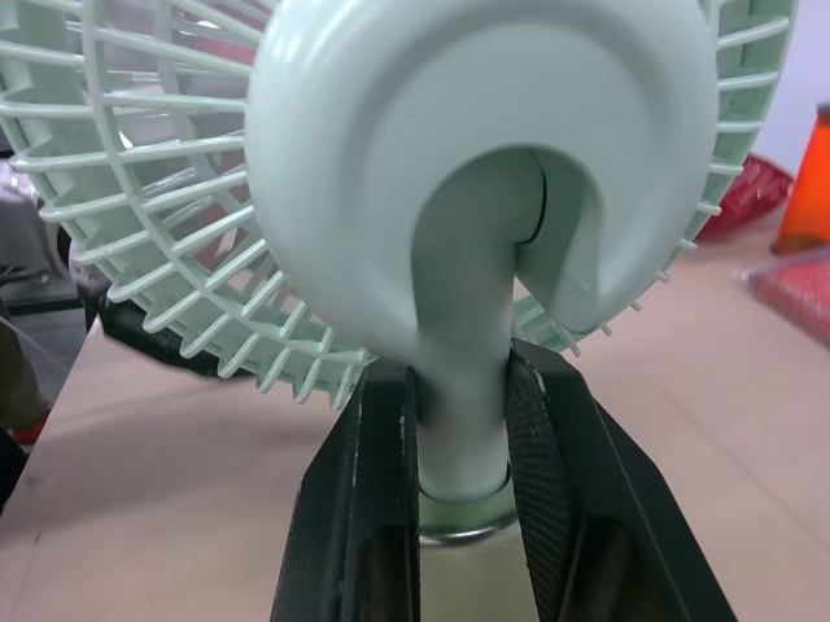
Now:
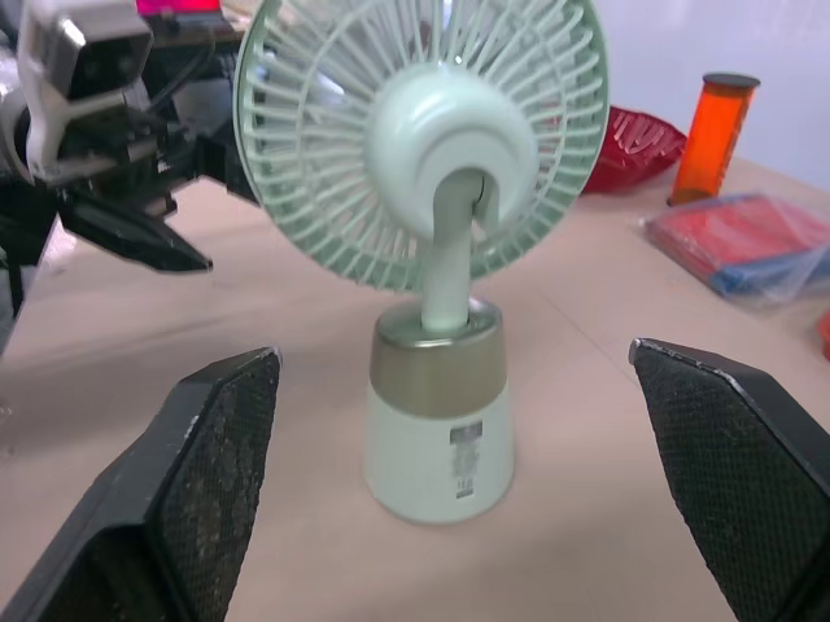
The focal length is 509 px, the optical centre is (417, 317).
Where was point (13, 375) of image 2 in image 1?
[61, 450]
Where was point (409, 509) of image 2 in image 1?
out of view
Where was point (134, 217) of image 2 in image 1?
hidden
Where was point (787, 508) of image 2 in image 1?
on the gripper
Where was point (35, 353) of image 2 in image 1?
[86, 425]
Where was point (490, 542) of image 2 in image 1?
out of view
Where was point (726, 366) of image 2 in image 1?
on the gripper
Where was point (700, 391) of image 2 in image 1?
on the gripper
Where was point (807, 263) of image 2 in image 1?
out of view
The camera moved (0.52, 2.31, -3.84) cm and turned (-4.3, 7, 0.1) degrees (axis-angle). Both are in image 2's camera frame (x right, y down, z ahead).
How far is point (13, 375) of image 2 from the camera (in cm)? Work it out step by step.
Same point in image 1: (61, 450)
Lens distortion: small
Without the rotation = (61, 450) rotated by (4.3, -7, -0.1) degrees = (-33, 422)
Disparity in y = 422 - 375 = 47 px
Pixels from centre = 422 - 317 = 105 px
Depth = (focal length * move down - pixels from centre * move ahead) / disparity = (509 * 2.31 - 105 * (-3.84)) / 47 = (1175.79 - (-403.2)) / 47 = 1578.99 / 47 = 33.6 cm
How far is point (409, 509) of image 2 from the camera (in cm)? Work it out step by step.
Same point in image 1: out of view, so can't triangulate
Depth by eye: about 24.1 cm
